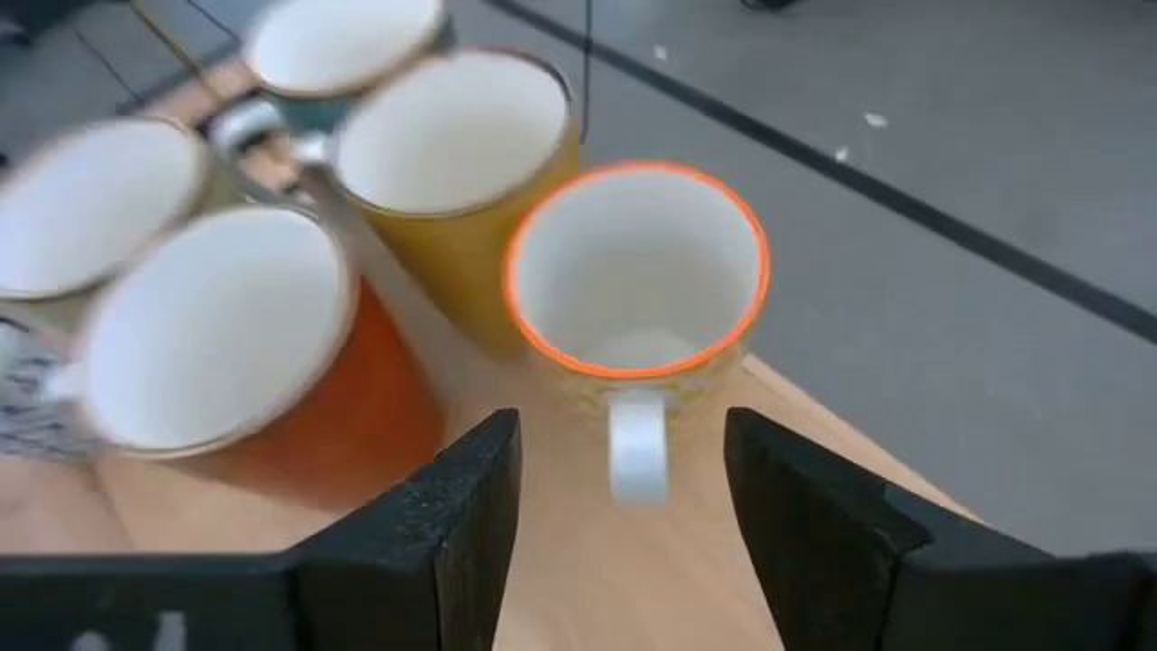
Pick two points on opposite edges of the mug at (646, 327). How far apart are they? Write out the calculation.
Physical span ≈ 8.1 cm
Endpoints: (508, 251), (722, 370)
Span in pixels = √((722 − 508)² + (370 − 251)²) = 245 px
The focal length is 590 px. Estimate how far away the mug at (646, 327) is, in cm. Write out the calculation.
Depth = focal length × physical span ÷ span in pixels = 590 × 8.1 ÷ 245 = 19.5 cm
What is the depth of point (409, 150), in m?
0.216
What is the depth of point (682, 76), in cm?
174.0
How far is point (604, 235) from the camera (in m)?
0.211
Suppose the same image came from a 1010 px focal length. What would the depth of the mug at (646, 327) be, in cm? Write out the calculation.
Depth = focal length × physical span ÷ span in pixels = 1010 × 8.1 ÷ 245 = 33.4 cm
